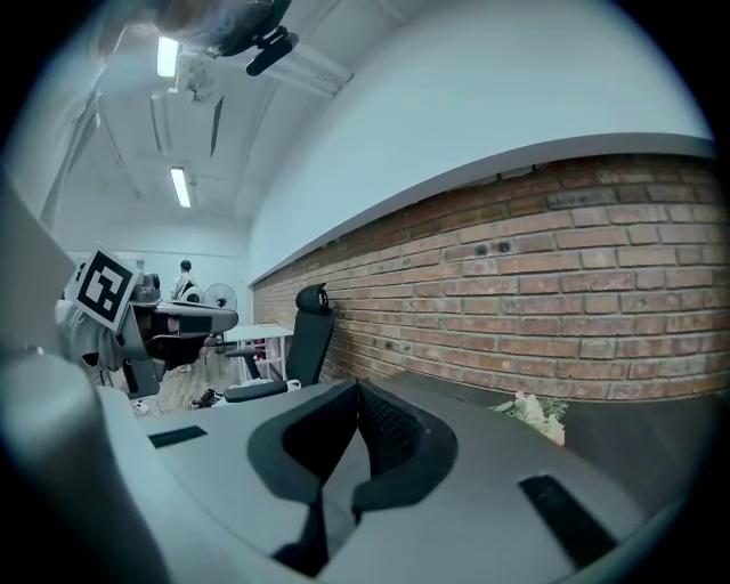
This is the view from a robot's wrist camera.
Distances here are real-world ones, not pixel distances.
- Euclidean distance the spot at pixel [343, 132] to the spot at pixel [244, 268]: 376 cm
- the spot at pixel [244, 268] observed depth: 349 cm
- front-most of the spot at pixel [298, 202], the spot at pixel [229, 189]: The spot at pixel [298, 202]
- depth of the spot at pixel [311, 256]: 132 cm
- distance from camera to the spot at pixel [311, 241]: 102 cm
